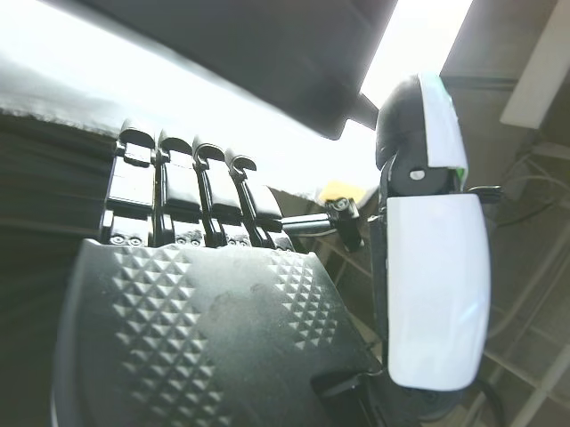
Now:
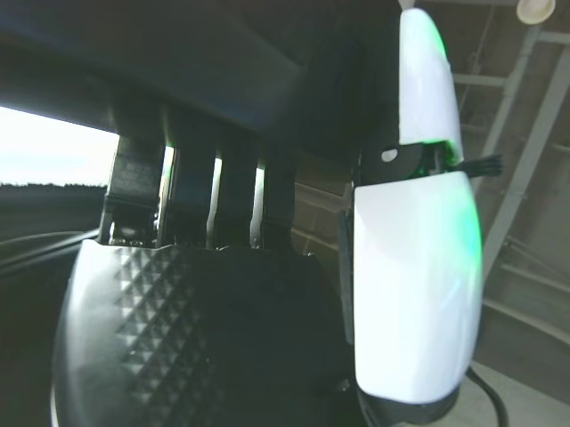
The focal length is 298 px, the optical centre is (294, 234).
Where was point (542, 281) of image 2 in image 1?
out of view
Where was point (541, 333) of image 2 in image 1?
out of view
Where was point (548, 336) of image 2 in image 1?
out of view
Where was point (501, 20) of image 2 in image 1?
out of view
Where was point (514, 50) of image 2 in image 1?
out of view
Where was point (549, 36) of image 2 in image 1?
out of view
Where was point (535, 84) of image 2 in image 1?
out of view
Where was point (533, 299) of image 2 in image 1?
out of view
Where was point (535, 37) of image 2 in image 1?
out of view
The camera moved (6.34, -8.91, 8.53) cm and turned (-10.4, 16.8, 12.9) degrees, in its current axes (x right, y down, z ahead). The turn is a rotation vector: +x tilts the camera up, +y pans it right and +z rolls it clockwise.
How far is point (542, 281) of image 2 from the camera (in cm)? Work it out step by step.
Same point in image 1: out of view, so can't triangulate
Depth by eye ~ 201.0 cm
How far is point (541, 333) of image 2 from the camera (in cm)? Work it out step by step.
Same point in image 1: out of view, so can't triangulate
Depth by eye ~ 205.5 cm
